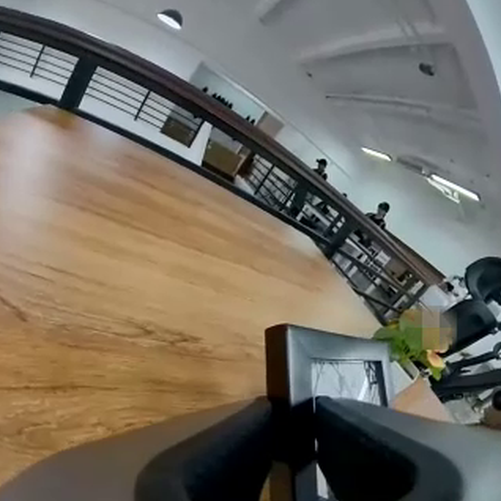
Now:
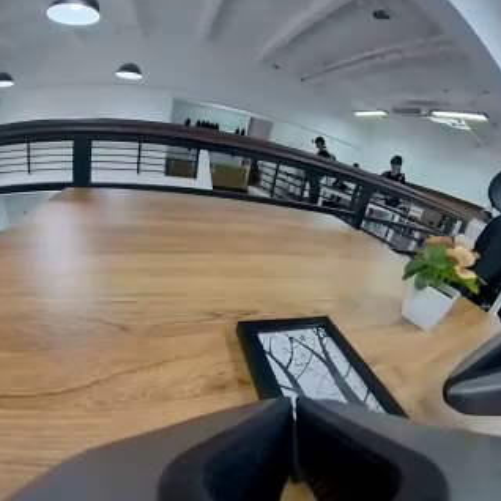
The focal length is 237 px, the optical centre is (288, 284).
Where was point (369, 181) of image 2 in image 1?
[352, 216]
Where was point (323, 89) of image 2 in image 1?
[343, 114]
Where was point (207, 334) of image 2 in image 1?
[124, 358]
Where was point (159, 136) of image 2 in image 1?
[170, 90]
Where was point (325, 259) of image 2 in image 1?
[291, 287]
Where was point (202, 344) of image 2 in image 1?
[114, 372]
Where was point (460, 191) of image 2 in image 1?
[430, 254]
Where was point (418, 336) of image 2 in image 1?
hidden
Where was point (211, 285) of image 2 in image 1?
[153, 286]
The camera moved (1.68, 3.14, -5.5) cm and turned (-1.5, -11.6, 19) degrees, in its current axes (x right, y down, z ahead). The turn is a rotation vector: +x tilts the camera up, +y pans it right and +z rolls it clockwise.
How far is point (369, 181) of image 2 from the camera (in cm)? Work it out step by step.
In image 1: (352, 216)
Lens distortion: too large to triangulate
Depth ≈ 112.7 cm
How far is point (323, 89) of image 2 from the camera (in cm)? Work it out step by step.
In image 1: (343, 114)
Lens distortion: too large to triangulate
Depth ≈ 486.9 cm
